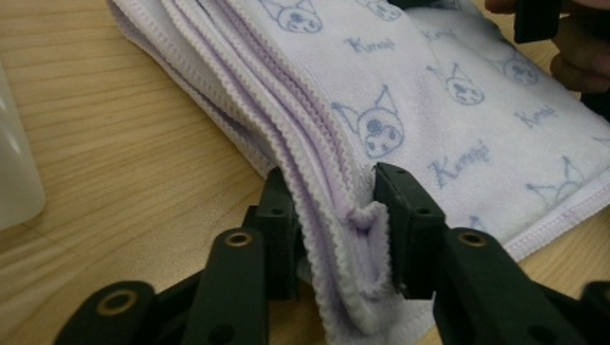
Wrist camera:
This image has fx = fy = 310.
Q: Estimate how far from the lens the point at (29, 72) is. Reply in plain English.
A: The point at (29, 72) sits about 11.3 cm away.
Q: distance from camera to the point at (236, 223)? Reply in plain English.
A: Close to 10.6 cm.
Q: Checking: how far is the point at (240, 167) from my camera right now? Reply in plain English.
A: It's 10.1 cm away.
